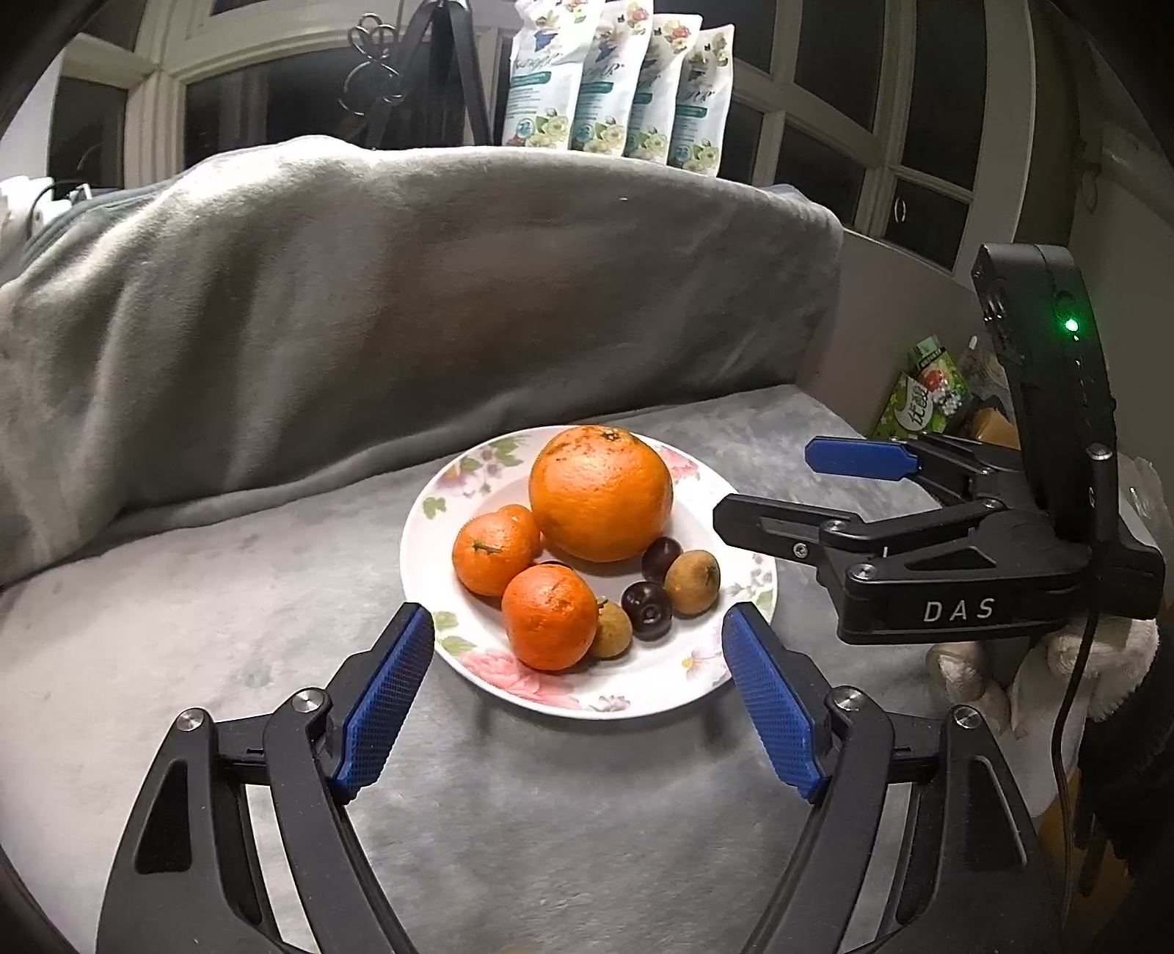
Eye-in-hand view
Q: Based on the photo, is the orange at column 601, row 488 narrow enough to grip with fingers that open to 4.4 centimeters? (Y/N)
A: N
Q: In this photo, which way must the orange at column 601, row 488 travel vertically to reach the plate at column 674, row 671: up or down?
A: down
